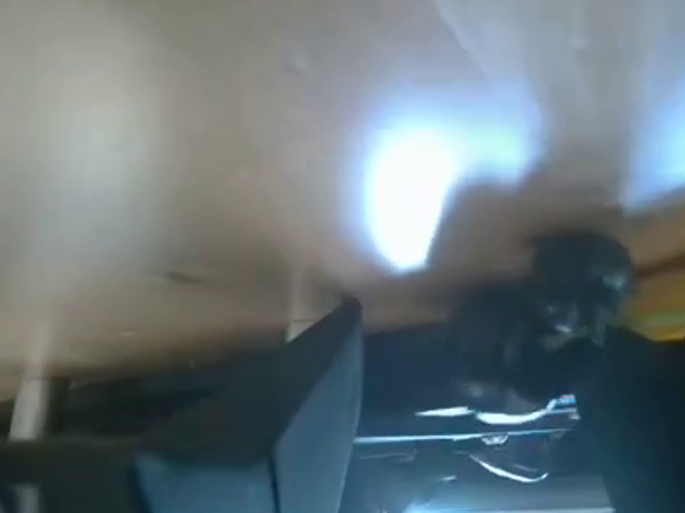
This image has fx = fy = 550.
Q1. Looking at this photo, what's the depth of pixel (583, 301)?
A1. 7.2 cm

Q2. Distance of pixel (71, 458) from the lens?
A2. 3.8 cm

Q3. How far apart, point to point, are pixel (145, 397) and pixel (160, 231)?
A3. 11.3 cm

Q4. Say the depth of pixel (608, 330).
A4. 8.2 cm

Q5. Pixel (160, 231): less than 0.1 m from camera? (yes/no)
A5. Yes

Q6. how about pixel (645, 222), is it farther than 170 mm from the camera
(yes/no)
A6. No

